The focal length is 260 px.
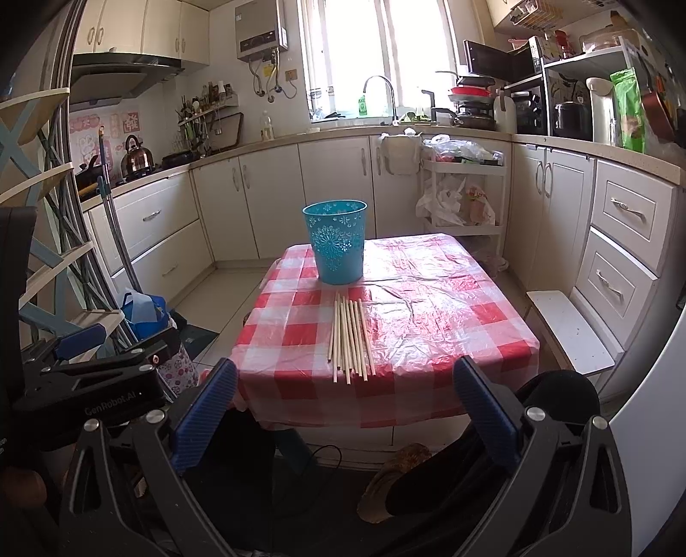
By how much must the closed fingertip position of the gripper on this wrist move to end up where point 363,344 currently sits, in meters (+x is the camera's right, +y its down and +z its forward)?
(0.028, 0.053, 0.277)

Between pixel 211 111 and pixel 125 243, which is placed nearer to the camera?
pixel 125 243

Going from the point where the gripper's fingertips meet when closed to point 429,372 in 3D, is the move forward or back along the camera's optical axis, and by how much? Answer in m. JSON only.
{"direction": "forward", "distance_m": 0.213}

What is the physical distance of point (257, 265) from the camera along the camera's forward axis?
1677 mm

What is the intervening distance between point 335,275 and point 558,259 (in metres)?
0.87

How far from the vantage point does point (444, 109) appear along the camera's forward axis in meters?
1.01

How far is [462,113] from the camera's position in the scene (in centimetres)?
109.1

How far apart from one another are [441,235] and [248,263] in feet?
4.31

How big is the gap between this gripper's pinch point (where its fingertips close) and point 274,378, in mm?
270

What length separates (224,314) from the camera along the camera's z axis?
1.28m

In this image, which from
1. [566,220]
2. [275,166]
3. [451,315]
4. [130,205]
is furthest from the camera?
[275,166]

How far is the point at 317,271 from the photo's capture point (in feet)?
2.10

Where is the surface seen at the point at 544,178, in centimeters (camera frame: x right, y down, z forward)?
(81.7, -44.5, 78.3)

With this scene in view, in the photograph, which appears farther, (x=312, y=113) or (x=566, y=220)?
(x=312, y=113)

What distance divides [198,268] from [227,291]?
11.89 inches

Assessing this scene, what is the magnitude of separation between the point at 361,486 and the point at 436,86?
7.178ft

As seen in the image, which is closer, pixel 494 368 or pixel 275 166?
pixel 494 368

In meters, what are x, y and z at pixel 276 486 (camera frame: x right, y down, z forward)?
(-0.186, 0.538, 0.547)

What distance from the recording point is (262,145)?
1.25 m

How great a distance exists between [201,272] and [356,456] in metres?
1.49

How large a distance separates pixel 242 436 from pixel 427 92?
1.88 meters

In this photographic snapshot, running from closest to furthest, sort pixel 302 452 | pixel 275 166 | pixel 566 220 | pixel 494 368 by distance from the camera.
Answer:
pixel 494 368, pixel 302 452, pixel 566 220, pixel 275 166

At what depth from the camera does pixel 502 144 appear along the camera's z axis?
103.3 cm

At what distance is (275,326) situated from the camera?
0.46 meters

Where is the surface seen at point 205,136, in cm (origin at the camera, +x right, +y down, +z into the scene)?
(-105.9, -114.2, 155.7)

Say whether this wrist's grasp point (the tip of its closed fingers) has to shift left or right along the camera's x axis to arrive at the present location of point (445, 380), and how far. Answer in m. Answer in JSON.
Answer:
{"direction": "right", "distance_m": 0.142}

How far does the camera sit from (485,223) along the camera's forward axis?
1.07 metres
